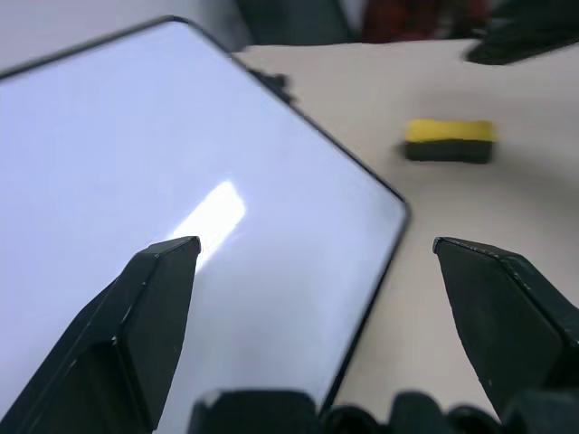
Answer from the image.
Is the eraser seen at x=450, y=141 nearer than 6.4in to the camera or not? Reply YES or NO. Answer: NO
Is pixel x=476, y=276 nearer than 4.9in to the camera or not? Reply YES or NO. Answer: YES
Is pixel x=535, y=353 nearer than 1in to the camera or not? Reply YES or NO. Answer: NO
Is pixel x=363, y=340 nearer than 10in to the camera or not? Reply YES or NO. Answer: YES
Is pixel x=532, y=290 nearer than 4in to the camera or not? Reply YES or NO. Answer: YES
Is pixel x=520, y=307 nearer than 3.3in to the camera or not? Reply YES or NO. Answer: YES
